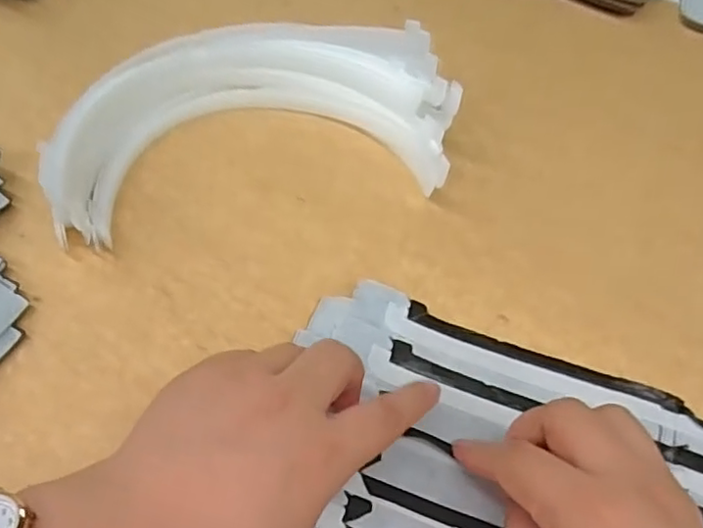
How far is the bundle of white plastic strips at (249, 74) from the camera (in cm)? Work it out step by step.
Edges: (37, 162), (461, 90)
True size: about 24.0 cm
Size in pixels = sqrt((461 - 37)^2 + (162 - 90)^2) = 430 px
Focal length: about 630 px
Depth = focal length * true size / size in pixels = 630 * 24.0 / 430 = 35.2 cm
